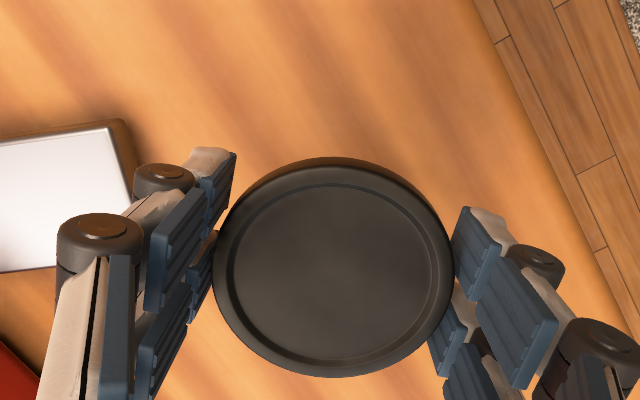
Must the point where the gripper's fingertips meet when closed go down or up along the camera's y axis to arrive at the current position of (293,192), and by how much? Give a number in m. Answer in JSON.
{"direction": "up", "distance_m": 0.023}

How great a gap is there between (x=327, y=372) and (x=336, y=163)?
0.071 meters

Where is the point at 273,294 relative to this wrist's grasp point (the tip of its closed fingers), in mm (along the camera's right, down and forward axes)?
(-19, 9, 3)

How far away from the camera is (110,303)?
0.073 metres

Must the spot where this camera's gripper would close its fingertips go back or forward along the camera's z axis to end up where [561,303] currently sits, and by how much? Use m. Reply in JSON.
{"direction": "back", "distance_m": 0.038}

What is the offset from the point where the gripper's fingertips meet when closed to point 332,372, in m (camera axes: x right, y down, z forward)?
(0.000, 0.036, 0.011)

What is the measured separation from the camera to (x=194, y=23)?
189 millimetres

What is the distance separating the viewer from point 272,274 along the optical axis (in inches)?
5.82

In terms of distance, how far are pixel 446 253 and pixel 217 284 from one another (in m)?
0.069

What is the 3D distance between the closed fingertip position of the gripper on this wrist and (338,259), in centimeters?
0.4

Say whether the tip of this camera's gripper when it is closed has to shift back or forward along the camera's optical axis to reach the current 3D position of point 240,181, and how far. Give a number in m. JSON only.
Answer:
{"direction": "forward", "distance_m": 0.065}

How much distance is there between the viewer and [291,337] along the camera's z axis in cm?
15.6

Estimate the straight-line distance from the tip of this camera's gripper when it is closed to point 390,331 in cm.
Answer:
2.9

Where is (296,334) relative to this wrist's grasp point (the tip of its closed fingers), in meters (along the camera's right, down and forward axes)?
(-0.012, 0.023, 0.008)

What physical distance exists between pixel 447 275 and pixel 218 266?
0.225 ft

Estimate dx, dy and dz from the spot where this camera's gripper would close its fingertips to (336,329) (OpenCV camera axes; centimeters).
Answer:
(0.1, 2.1, 0.7)

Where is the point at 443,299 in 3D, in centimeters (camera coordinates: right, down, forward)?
(3.8, 3.0, 14.7)

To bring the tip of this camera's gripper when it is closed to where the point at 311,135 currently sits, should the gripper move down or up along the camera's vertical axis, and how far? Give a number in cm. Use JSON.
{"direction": "up", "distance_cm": 4.8}

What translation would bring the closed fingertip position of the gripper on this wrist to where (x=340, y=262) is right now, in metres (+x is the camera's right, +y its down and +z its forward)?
(0.002, -0.002, -0.002)

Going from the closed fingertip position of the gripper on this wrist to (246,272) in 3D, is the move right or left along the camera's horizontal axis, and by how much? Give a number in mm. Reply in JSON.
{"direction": "left", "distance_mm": 27}
